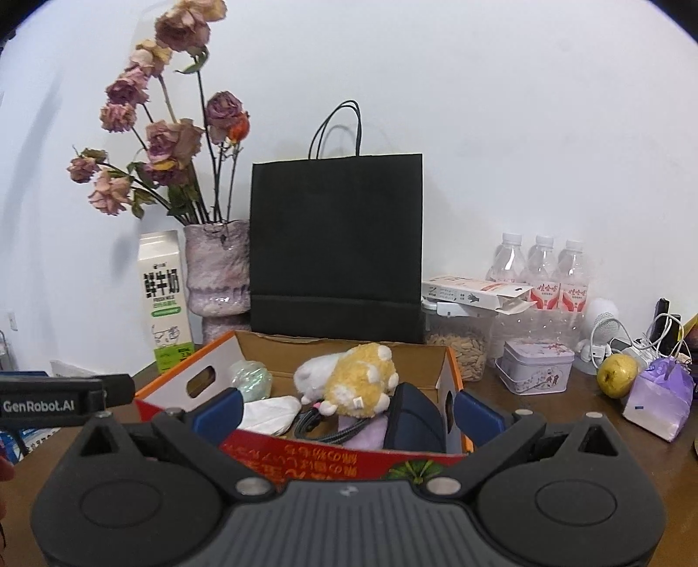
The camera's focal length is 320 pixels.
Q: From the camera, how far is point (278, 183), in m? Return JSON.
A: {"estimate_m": 0.437}
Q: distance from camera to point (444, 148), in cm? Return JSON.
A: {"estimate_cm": 47.8}
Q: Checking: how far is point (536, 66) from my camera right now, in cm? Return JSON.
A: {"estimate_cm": 39.2}
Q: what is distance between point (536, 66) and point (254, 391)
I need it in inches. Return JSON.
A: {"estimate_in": 28.8}
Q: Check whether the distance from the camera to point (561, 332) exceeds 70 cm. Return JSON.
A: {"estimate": false}
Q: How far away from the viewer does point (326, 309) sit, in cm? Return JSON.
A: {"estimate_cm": 46.5}
